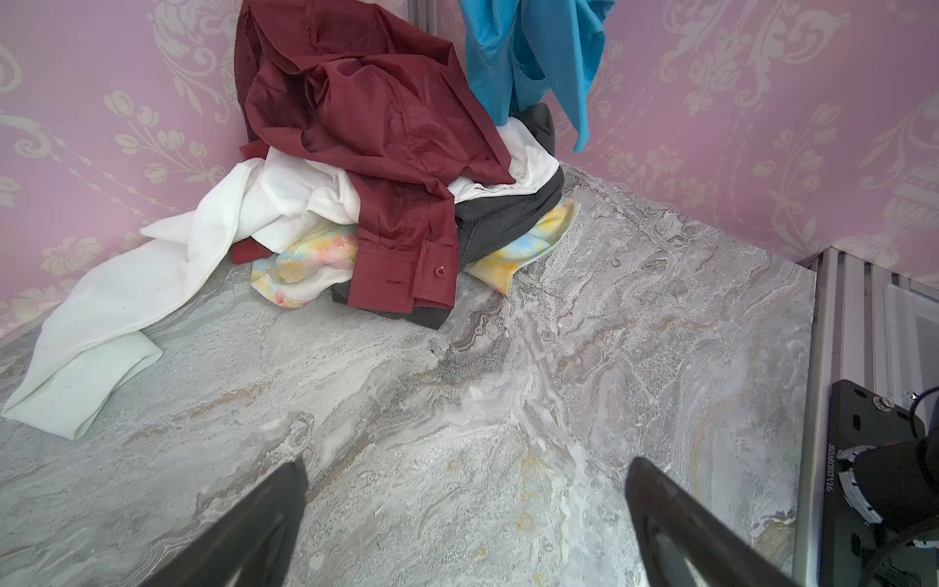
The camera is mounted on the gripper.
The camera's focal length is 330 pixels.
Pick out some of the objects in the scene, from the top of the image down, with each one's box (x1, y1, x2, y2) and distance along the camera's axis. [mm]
1. maroon shirt: [235, 0, 514, 313], 332 mm
2. dark gray cloth: [331, 104, 564, 329], 372 mm
3. yellow tie-dye cloth: [463, 197, 580, 296], 373 mm
4. yellow tie-dye cloth: [251, 223, 358, 308], 345 mm

